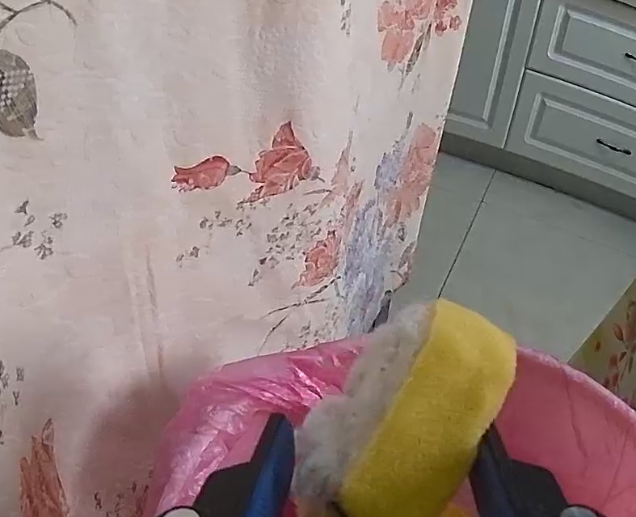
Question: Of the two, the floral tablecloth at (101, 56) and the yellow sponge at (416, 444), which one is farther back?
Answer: The floral tablecloth.

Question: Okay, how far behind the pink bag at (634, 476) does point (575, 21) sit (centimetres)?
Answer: 109.9 centimetres.

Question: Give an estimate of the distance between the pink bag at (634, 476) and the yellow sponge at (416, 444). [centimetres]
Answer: 17.9 centimetres.

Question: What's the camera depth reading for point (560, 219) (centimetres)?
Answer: 152.9 centimetres.

